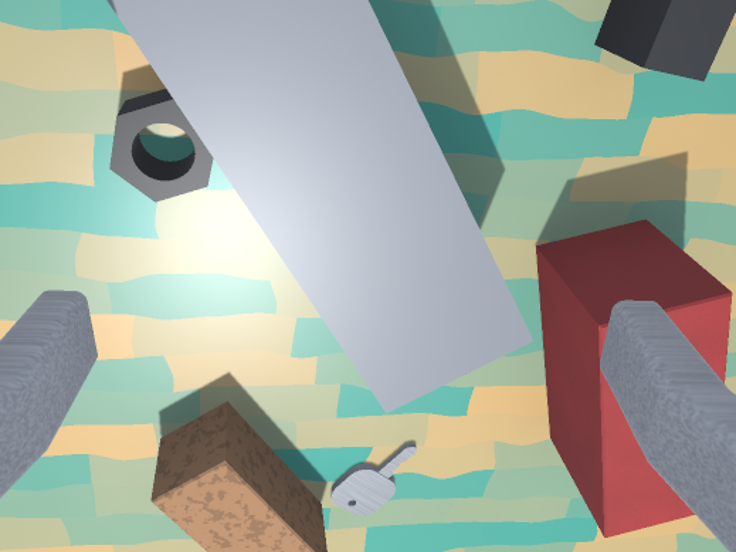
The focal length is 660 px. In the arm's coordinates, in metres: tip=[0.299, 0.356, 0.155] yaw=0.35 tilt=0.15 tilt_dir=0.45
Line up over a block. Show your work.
Block: pixel (318, 129)
Spot straight below the gripper: (316, 190)
Error right in the image ≈ 0.001 m
Error up in the image ≈ 0.017 m
Image right, in the arm's axes = (cos(yaw), sin(yaw)) = (cos(0.35), sin(0.35)) = (0.939, 0.343)
Image up, in the arm's axes = (-sin(yaw), cos(yaw)) = (-0.343, 0.939)
Move = error right × image right + error up × image up = 0.001 × (0.939, 0.343) + 0.017 × (-0.343, 0.939) = (-0.005, 0.016) m
Goal = tip + move = (0.299, 0.356) + (-0.005, 0.016) = (0.294, 0.372) m
Distance to move = √((-0.005)² + 0.016²) = 0.017 m
Lined up already (within 0.02 m)? 0.017 < 0.02, so yes
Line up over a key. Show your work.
Key: pixel (369, 484)
Spot straight below the gripper: (316, 190)
Error right in the image ≈ 0.030 m
Error up in the image ≈ -0.183 m
Image right, in the arm's axes = (cos(yaw), sin(yaw)) = (cos(0.35), sin(0.35)) = (0.939, 0.343)
Image up, in the arm's axes = (-sin(yaw), cos(yaw)) = (-0.343, 0.939)
Move = error right × image right + error up × image up = 0.030 × (0.939, 0.343) + (-0.183) × (-0.343, 0.939) = (0.091, -0.162) m
Goal = tip + move = (0.299, 0.356) + (0.091, -0.162) = (0.390, 0.194) m
Distance to move = √(0.091² + (-0.162)²) = 0.186 m
Lined up already (within 0.02 m)? 0.186 ≥ 0.02, so no
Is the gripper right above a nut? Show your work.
Nut: pixel (151, 168)
Spot straight below the gripper: (316, 190)
Error right in the image ≈ -0.052 m
Error up in the image ≈ -0.014 m (measured parallel to the ground, though from here the point appears above the landing spot)
Image right, in the arm's axes = (cos(yaw), sin(yaw)) = (cos(0.35), sin(0.35)) = (0.939, 0.343)
Image up, in the arm's axes = (-sin(yaw), cos(yaw)) = (-0.343, 0.939)
Move = error right × image right + error up × image up = -0.052 × (0.939, 0.343) + (-0.014) × (-0.343, 0.939) = (-0.044, -0.031) m
Goal = tip + move = (0.299, 0.356) + (-0.044, -0.031) = (0.255, 0.325) m
Distance to move = √((-0.044)² + (-0.031)²) = 0.054 m
Lined up (within 0.02 m)? 0.054 ≥ 0.02, so no
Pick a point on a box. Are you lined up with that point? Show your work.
Box: pixel (575, 351)
Spot straight below the gripper: (316, 190)
Error right in the image ≈ 0.102 m
Error up in the image ≈ -0.086 m
Image right, in the arm's axes = (cos(yaw), sin(yaw)) = (cos(0.35), sin(0.35)) = (0.939, 0.343)
Image up, in the arm's axes = (-sin(yaw), cos(yaw)) = (-0.343, 0.939)
Move = error right × image right + error up × image up = 0.102 × (0.939, 0.343) + (-0.086) × (-0.343, 0.939) = (0.125, -0.046) m
Goal = tip + move = (0.299, 0.356) + (0.125, -0.046) = (0.424, 0.310) m
Distance to move = √(0.125² + (-0.046)²) = 0.133 m
Lined up (within 0.02 m)? 0.133 ≥ 0.02, so no
